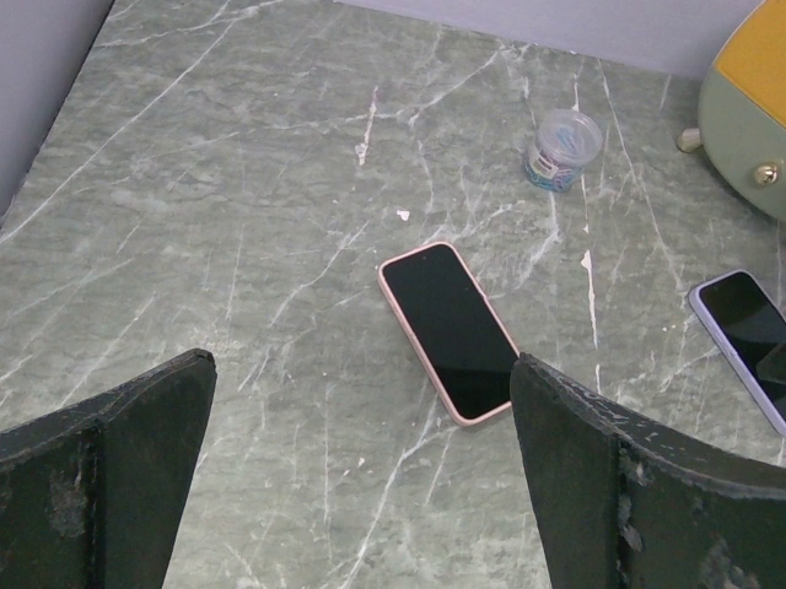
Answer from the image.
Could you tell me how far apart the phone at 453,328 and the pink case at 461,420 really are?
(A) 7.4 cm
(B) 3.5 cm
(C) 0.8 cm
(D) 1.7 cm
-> (A) 7.4 cm
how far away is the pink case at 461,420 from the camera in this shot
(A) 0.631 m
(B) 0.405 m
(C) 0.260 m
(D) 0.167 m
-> (B) 0.405 m
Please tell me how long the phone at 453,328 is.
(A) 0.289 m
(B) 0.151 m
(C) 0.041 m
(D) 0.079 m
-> (B) 0.151 m
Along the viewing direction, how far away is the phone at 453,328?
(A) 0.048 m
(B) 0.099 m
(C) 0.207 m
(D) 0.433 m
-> (D) 0.433 m
